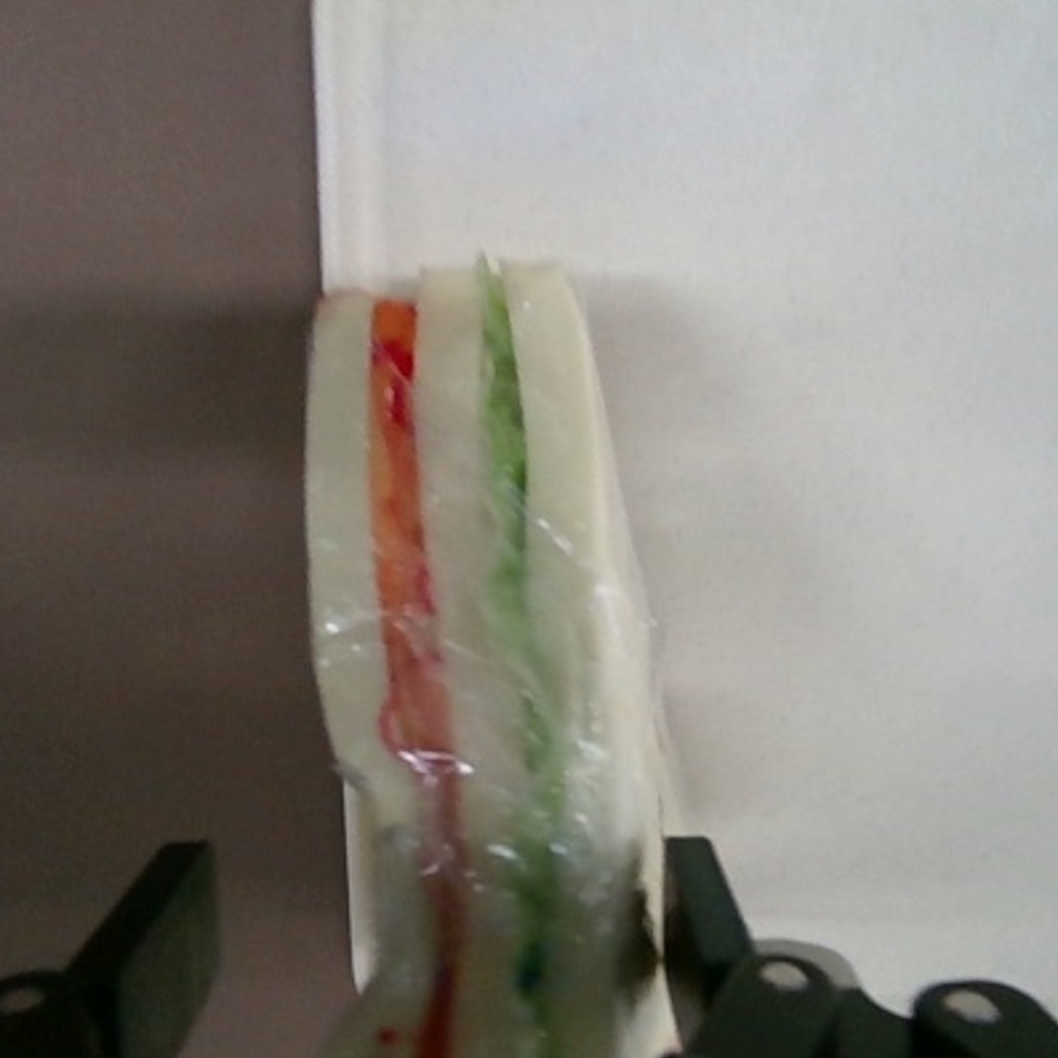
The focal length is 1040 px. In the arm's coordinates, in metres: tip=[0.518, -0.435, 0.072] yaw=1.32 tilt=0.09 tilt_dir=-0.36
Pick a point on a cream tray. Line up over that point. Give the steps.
Cream tray: pixel (1000, 406)
Where the gripper would land: (503, 859)
Error right in the image: about 0.100 m
Error up in the image: about 0.062 m
Image right, in the arm's axes = (cos(yaw), sin(yaw)) = (cos(1.32), sin(1.32)) = (0.248, 0.969)
Image up, in the arm's axes = (-sin(yaw), cos(yaw)) = (-0.969, 0.248)
Move = error right * image right + error up * image up = 0.100 * (0.248, 0.969) + 0.062 * (-0.969, 0.248) = (-0.035, 0.112) m
Target = tip + move = (0.518, -0.435) + (-0.035, 0.112) = (0.483, -0.323) m
Distance to move = sqrt((-0.035)^2 + 0.112^2) = 0.117 m
Lined up before moving (within 0.02 m)? 0.117 >= 0.02, so no
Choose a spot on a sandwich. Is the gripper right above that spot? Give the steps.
Sandwich: pixel (481, 619)
Where the gripper would land: (503, 859)
Error right in the image: about 0.000 m
Error up in the image: about 0.044 m
Image right, in the arm's axes = (cos(yaw), sin(yaw)) = (cos(1.32), sin(1.32)) = (0.248, 0.969)
Image up, in the arm's axes = (-sin(yaw), cos(yaw)) = (-0.969, 0.248)
Move = error right * image right + error up * image up = 0.000 * (0.248, 0.969) + 0.044 * (-0.969, 0.248) = (-0.043, 0.011) m
Target = tip + move = (0.518, -0.435) + (-0.043, 0.011) = (0.475, -0.424) m
Distance to move = sqrt((-0.043)^2 + 0.011^2) = 0.044 m
Lined up (within 0.02 m)? 0.044 >= 0.02, so no
